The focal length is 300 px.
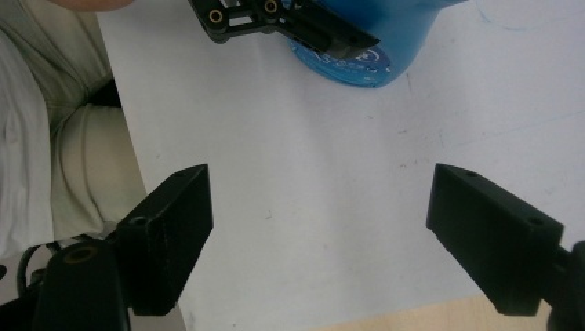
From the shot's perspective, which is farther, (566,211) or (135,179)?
(135,179)

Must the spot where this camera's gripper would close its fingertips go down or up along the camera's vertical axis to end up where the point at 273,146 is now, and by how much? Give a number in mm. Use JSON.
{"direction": "up", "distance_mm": 22}

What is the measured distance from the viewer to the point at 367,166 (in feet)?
0.792

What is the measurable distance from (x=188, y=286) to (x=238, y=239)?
6.1cm

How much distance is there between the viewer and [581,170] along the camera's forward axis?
0.747 ft

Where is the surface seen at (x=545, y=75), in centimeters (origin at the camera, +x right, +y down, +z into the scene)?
(19.2, -6.9, 22.6)

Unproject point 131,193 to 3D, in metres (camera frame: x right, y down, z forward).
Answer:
(-0.210, 0.037, 0.390)

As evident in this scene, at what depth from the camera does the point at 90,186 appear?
384 millimetres

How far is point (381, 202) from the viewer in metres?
0.242

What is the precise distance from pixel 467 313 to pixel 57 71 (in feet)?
1.790

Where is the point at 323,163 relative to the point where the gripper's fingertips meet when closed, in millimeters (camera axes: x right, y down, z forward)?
(17, -8, 132)

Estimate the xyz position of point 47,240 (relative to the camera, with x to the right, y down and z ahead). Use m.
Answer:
(-0.331, 0.102, 0.403)

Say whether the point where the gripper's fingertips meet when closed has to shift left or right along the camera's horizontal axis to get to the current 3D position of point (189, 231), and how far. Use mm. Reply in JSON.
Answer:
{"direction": "left", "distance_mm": 38}

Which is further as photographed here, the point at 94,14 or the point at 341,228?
the point at 94,14

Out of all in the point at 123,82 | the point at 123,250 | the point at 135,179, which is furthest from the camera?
the point at 135,179

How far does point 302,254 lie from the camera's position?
250 mm

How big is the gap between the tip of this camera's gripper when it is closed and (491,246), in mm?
58

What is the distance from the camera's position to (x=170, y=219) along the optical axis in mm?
74

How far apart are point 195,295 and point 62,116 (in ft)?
1.063

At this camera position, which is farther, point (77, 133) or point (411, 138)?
point (77, 133)

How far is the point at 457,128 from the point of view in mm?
234

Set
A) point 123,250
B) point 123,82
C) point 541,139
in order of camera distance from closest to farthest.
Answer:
point 123,250
point 541,139
point 123,82

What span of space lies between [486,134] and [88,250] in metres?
0.261

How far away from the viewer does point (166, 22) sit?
249 millimetres

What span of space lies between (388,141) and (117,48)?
23.9cm

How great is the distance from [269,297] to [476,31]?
27.0 cm

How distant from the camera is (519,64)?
227 millimetres
